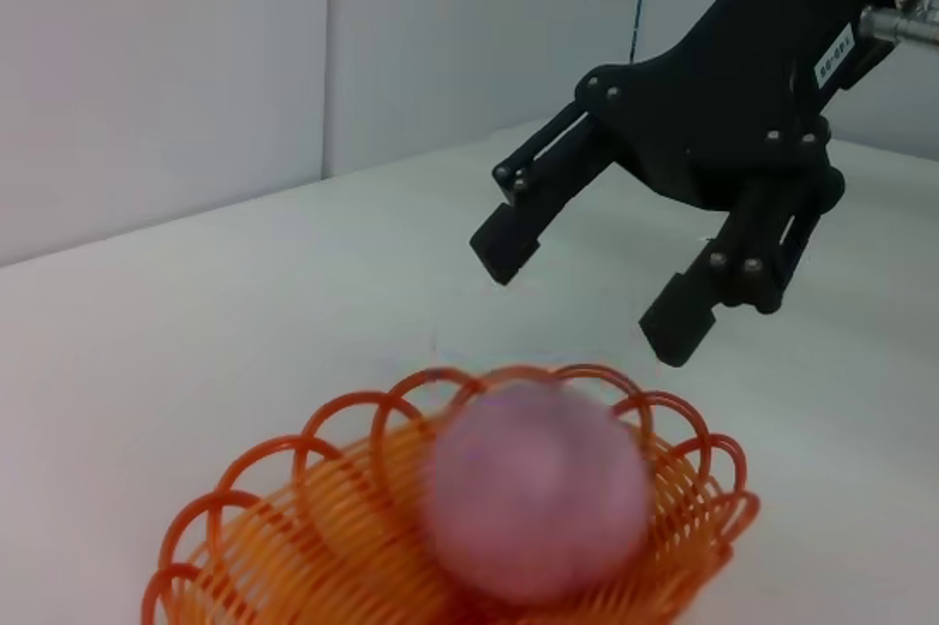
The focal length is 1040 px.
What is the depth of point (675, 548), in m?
0.291
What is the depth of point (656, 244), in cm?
58.1
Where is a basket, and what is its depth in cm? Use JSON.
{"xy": [330, 552], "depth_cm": 28.3}
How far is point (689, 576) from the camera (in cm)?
26.9
